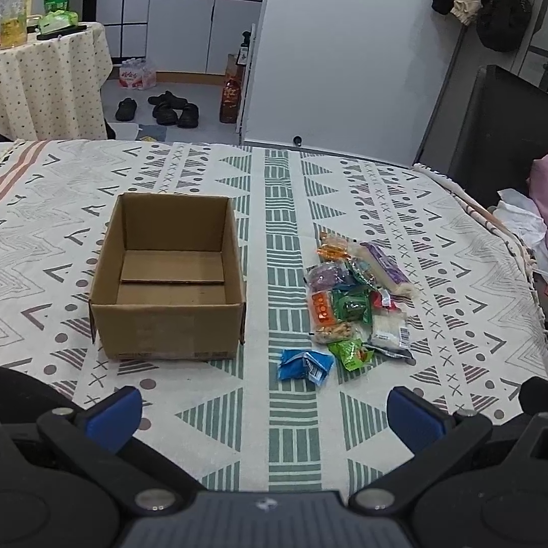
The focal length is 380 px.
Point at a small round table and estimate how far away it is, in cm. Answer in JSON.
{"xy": [17, 79], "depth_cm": 69.5}
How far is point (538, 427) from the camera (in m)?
0.072
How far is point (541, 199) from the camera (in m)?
0.770
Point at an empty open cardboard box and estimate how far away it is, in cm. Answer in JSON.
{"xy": [169, 286], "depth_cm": 48.8}
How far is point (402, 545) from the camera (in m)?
0.046
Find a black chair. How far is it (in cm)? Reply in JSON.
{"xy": [507, 124], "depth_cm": 74.8}
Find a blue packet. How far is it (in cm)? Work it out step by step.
Pixel: (305, 364)
Edge pixels: (279, 363), (331, 369)
Apparent span = sqrt((331 - 279)**2 + (369 - 363)**2) = 52 px
Real span ~ 6.0 cm
Depth = focal length * real span / apparent span = 380 * 6.0 / 52 = 43.8 cm
